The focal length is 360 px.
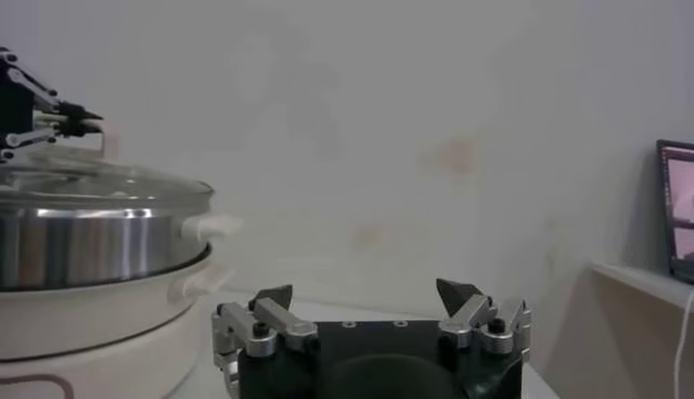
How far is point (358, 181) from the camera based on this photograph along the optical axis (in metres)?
0.693

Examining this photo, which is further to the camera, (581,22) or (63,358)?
(581,22)

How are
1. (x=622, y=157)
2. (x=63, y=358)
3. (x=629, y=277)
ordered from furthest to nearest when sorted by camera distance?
(x=622, y=157), (x=629, y=277), (x=63, y=358)

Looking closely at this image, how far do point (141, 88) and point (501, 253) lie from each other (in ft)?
2.566

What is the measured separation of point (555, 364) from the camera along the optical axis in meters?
0.727

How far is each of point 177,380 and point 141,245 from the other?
16.3 cm

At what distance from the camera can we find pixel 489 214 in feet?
2.275

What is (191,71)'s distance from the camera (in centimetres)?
70.0

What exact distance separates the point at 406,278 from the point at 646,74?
597mm

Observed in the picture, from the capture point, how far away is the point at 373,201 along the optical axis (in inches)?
27.39

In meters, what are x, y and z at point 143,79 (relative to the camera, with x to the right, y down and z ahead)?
(-0.407, -0.250, 0.700)

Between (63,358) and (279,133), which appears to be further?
(279,133)

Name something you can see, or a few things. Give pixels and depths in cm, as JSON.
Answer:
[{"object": "covered steamer", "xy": [76, 244], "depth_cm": 28.0}]

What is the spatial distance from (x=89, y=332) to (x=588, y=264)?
0.802m

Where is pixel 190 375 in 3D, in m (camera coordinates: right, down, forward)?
(-0.191, 0.203, 0.425)

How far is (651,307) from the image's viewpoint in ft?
2.273

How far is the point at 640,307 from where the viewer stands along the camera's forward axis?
698 mm

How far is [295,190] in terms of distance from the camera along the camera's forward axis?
706mm
